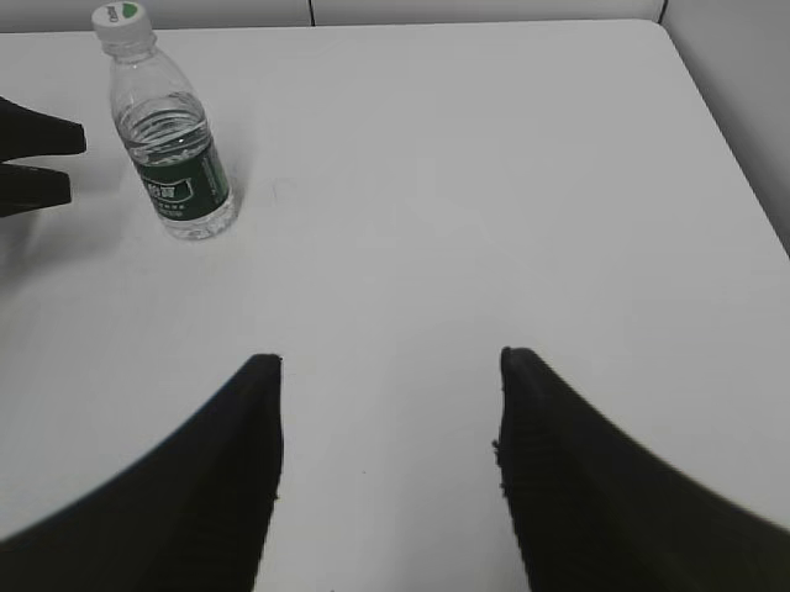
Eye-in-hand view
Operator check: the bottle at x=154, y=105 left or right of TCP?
Left
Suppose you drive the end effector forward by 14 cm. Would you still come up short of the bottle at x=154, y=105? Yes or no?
Yes
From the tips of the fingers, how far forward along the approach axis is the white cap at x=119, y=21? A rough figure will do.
0.26 m
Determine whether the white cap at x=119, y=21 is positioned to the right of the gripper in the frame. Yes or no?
No
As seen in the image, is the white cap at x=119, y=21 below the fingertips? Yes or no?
No
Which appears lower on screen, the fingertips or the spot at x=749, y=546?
The spot at x=749, y=546
